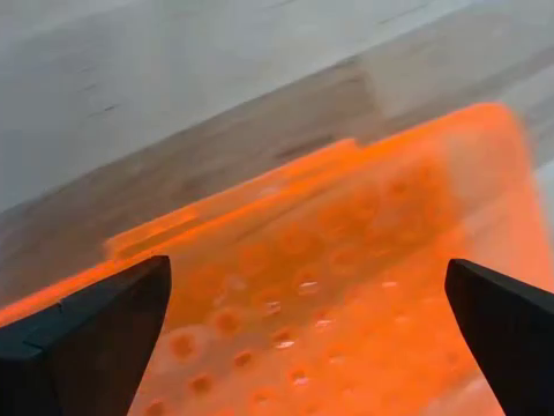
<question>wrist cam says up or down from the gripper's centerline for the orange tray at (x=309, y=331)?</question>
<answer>Down</answer>
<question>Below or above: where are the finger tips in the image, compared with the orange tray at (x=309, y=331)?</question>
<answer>Above</answer>
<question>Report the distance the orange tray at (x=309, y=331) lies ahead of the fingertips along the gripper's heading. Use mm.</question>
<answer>27 mm</answer>
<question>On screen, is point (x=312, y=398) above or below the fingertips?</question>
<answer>Below</answer>
